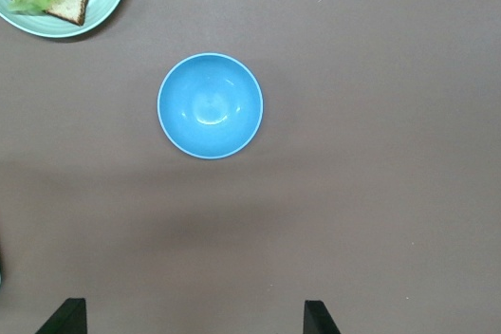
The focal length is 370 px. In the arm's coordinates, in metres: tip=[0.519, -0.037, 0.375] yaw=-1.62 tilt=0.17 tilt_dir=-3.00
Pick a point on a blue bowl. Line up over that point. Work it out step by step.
Blue bowl: pixel (210, 94)
Going straight down, the gripper lands at: (203, 151)
Gap right in the image ≈ 0.009 m
Gap up in the image ≈ 0.074 m
Image right, in the arm's axes = (cos(yaw), sin(yaw)) = (cos(-1.62), sin(-1.62)) = (-0.049, -0.999)
Image up, in the arm's axes = (-sin(yaw), cos(yaw)) = (0.999, -0.049)
Move = gap right × image right + gap up × image up = 0.009 × (-0.049, -0.999) + 0.074 × (0.999, -0.049) = (0.073, -0.013) m
Goal = tip + move = (0.519, -0.037) + (0.073, -0.013) = (0.592, -0.050) m
Distance to move = √(0.073² + (-0.013)²) = 0.074 m
Lined up already (within 0.02 m)? 0.074 ≥ 0.02, so no
